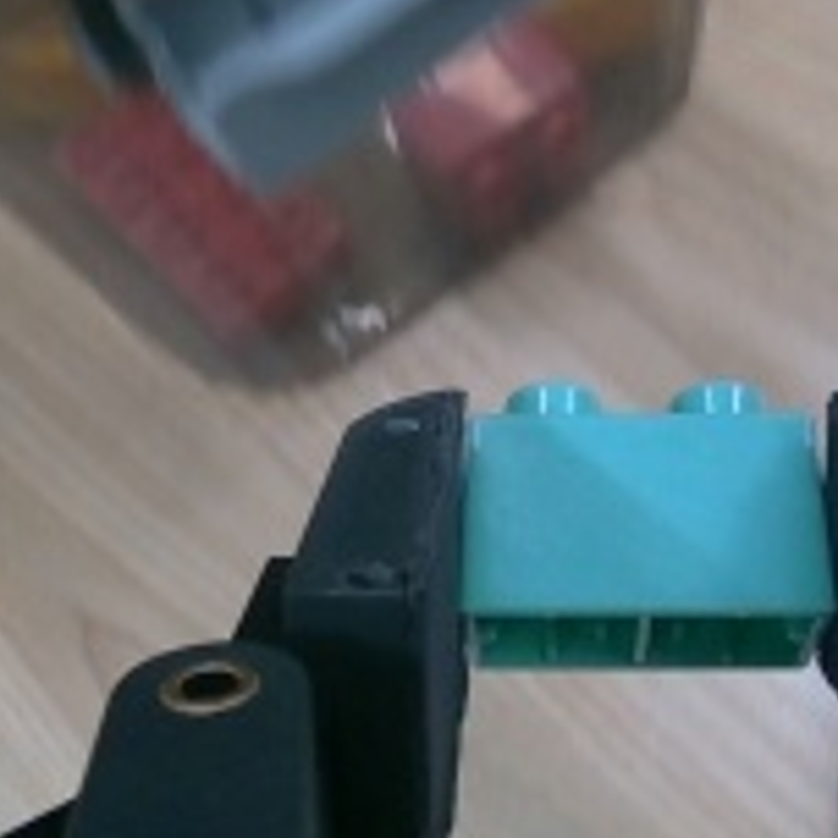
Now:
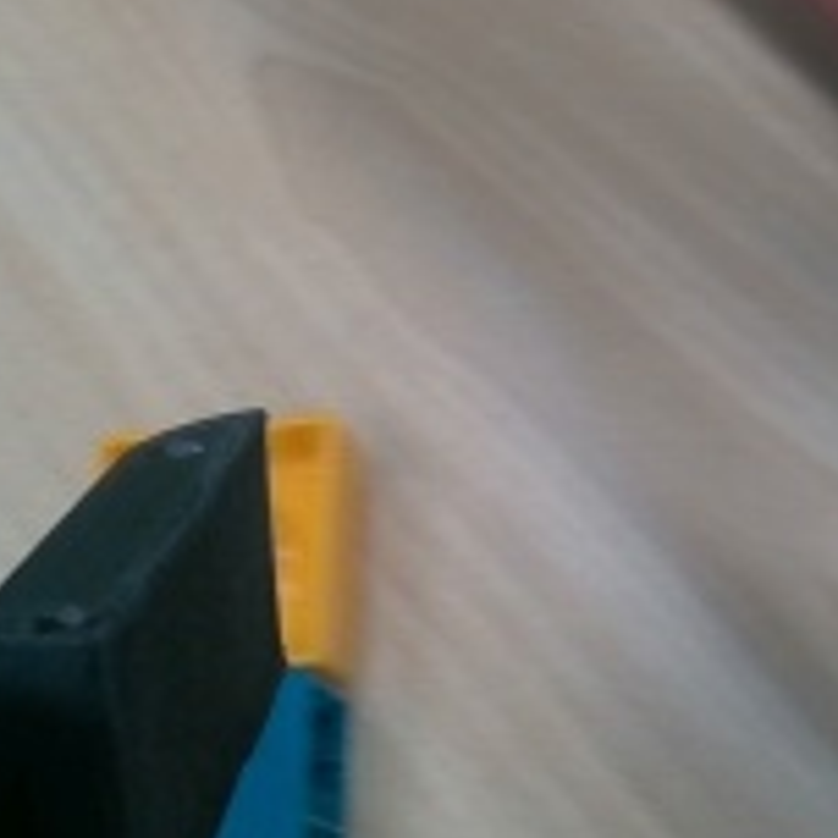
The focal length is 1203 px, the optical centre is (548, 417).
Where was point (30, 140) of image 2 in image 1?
out of view
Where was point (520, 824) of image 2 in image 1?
out of view
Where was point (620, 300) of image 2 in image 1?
out of view
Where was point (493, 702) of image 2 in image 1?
out of view
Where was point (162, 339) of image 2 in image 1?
out of view
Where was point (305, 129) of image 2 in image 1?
out of view
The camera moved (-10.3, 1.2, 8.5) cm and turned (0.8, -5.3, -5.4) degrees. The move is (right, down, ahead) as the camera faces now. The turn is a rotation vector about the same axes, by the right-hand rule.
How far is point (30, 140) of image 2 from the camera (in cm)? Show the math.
In image 1: out of view, so can't triangulate
Depth by eye ≈ 19.7 cm
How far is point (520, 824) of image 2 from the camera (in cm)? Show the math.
In image 1: out of view, so can't triangulate
Depth by eye ≈ 13.6 cm
